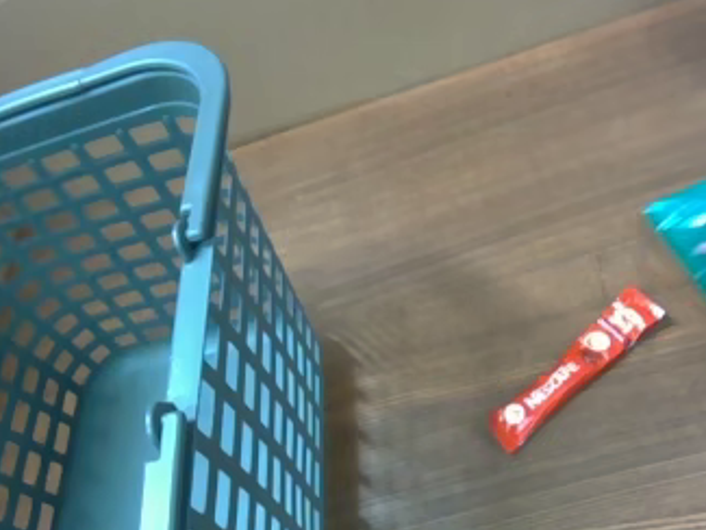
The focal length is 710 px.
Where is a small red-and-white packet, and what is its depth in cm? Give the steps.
Pixel: (631, 316)
Edge pixels: (495, 438), (649, 300)
Apparent size = sqrt((649 - 495)**2 + (438 - 300)**2) = 207 px
Physical size ~ 15.4 cm
Distance from the camera = focal length * physical size / apparent size = 710 * 15.4 / 207 = 52.8 cm
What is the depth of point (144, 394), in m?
0.64
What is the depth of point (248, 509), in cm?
35.4
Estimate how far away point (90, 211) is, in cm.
52.1
